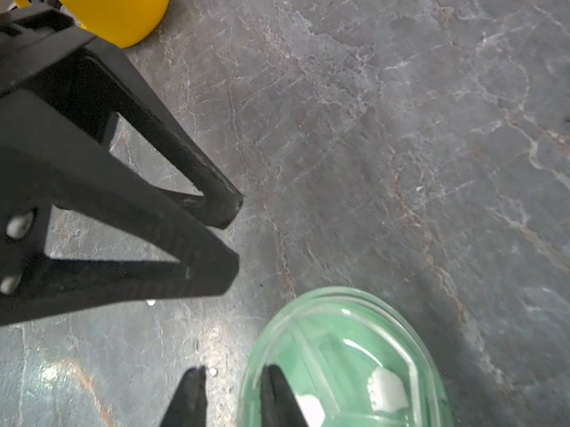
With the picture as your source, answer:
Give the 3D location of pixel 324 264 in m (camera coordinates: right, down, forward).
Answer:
(0.017, 0.022, 0.177)

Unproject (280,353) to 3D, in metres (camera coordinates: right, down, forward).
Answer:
(-0.003, 0.052, 0.154)

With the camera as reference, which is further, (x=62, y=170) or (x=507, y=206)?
(x=507, y=206)

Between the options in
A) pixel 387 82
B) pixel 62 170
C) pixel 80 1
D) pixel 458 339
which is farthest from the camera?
pixel 80 1

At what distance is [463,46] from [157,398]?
0.226 m

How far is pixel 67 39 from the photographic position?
0.323ft

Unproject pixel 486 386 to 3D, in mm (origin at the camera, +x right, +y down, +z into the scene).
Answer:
(69, 55, 145)

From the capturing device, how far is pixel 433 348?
0.153 meters

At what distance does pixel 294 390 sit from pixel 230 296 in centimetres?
5.7

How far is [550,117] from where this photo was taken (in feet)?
0.547

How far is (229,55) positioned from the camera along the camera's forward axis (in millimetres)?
250

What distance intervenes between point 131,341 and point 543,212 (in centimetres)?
20.1

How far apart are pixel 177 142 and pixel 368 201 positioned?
99 mm

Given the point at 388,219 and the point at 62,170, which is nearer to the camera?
the point at 62,170

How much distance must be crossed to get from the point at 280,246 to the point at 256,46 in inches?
5.38

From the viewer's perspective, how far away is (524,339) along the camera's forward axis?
146 millimetres

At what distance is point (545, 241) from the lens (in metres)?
0.153

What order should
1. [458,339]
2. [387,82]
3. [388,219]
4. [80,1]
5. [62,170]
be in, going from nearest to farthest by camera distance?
[62,170]
[458,339]
[388,219]
[387,82]
[80,1]

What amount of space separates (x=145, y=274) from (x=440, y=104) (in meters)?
0.155

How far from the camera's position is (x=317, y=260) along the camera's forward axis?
0.588 ft

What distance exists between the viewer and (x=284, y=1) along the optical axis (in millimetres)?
248

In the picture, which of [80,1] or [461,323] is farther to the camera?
[80,1]

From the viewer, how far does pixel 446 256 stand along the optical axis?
0.533ft
